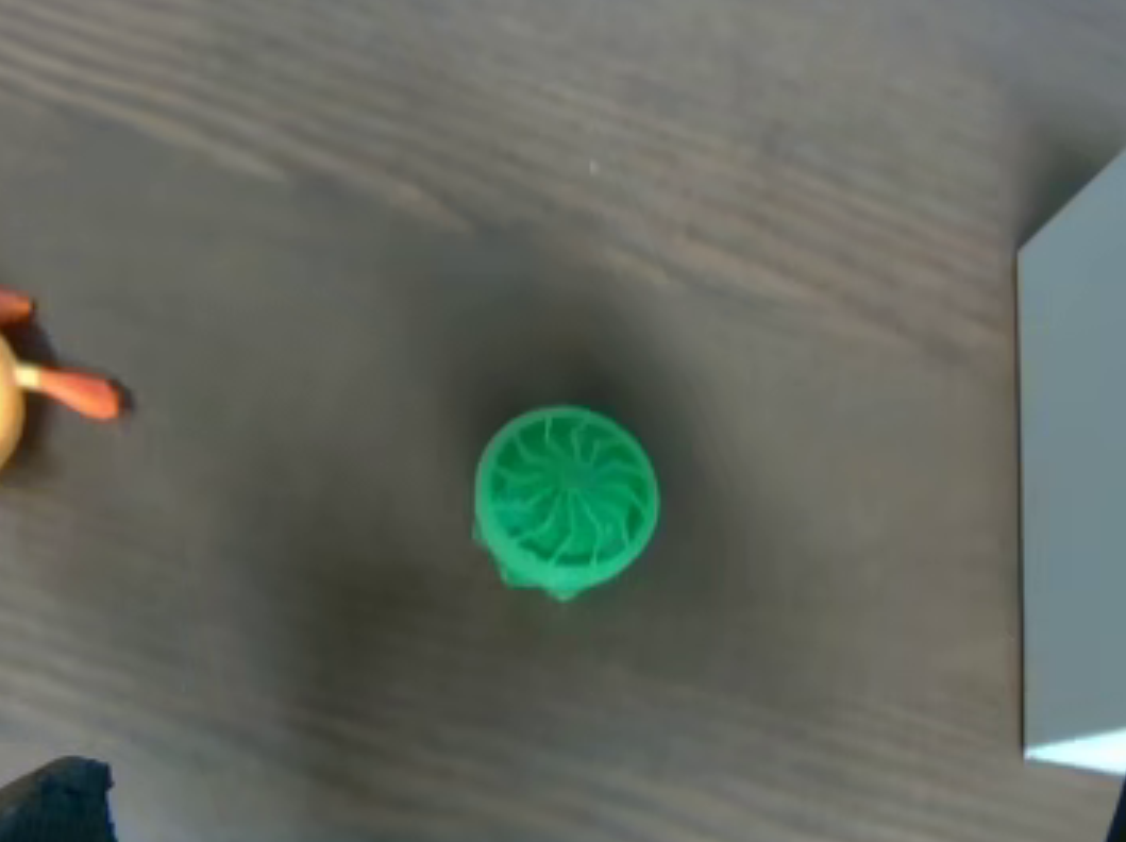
**10 cm of clearance, enough for the green round toy at (566, 470)? (Y/N)**
Y.

